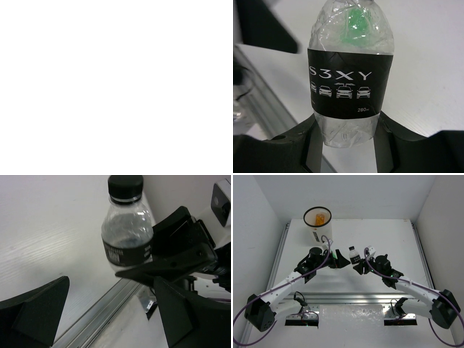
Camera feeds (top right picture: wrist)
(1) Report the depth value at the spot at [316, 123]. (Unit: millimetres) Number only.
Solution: 105
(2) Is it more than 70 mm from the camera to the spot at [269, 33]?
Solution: Yes
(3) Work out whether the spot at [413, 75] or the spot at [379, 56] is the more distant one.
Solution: spot at [413, 75]
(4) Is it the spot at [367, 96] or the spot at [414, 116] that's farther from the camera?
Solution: spot at [414, 116]
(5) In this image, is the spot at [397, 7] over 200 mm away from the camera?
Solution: Yes
